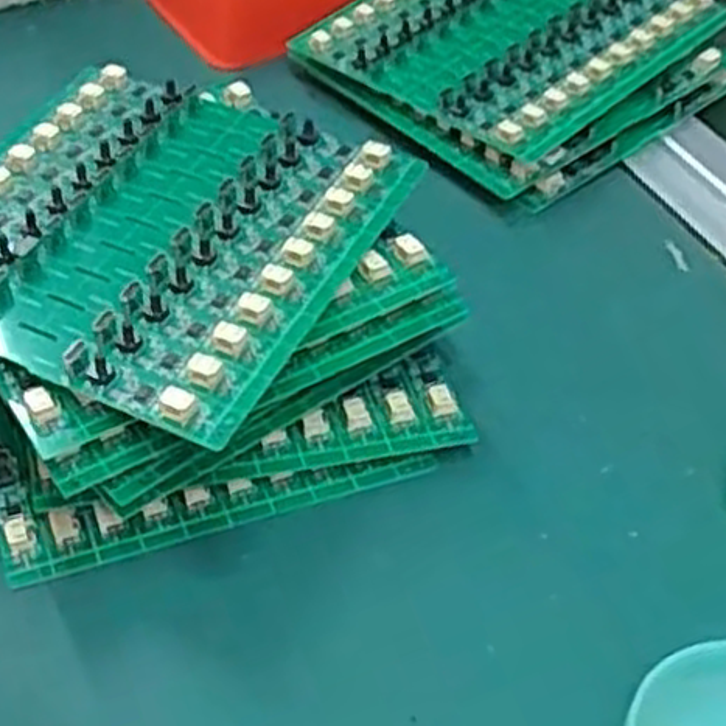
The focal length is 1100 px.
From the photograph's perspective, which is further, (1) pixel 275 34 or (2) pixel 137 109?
(1) pixel 275 34

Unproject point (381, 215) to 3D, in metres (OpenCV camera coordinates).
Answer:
(0.005, -0.047, 0.353)

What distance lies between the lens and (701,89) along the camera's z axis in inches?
19.61

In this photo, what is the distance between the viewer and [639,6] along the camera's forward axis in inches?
20.21

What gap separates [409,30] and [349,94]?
0.136ft

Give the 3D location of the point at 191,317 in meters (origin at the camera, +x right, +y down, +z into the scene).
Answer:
(-0.050, -0.013, 0.313)

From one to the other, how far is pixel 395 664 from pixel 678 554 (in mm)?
94

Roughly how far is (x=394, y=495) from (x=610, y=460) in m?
0.071

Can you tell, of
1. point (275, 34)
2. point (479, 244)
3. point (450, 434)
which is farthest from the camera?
point (275, 34)

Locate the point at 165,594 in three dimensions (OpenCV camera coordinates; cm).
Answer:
(-5.9, 6.9, 32.0)

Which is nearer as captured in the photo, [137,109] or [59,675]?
[59,675]

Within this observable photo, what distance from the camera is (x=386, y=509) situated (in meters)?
0.349

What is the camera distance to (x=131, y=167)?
1.185ft

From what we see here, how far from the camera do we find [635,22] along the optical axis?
50.6 centimetres

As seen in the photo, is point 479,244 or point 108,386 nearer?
point 108,386

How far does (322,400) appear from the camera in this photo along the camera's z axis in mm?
350

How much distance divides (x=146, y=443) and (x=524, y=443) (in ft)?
0.425

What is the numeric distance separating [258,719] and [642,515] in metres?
0.136

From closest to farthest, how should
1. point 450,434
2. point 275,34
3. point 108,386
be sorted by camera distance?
1. point 108,386
2. point 450,434
3. point 275,34

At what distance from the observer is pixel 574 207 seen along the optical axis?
460 mm

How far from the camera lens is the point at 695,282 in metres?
0.433

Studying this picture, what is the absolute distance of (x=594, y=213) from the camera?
0.458 m

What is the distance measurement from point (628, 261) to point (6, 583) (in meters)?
0.259
